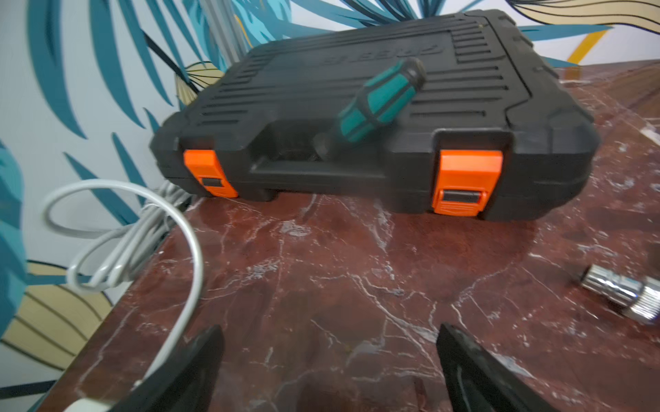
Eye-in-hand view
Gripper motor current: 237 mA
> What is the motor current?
237 mA.
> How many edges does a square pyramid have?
A square pyramid has eight edges.
> What forward distance along the tool axis separates the fingertips from the screwdriver @ 379,103? Round it.
4 in
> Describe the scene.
A black plastic case with orange latches sits on a reddish-brown marbled surface, with a teal and black handle in front of it. A coiled white cable lies to the left and a shiny metal piece is at the right edge. Behind them is a white backdrop with a blue and yellow leaf pattern, and dark gripper fingers show at the bottom.
> Estimate the left/right move needed to align the gripper with the black tool case @ 304,71. Round it.
left 1 in
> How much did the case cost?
Can't tell from the photo.
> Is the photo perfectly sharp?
No, parts are blurry.
> The screwdriver @ 379,103 - up or down from the tool axis in the wrist image?
up
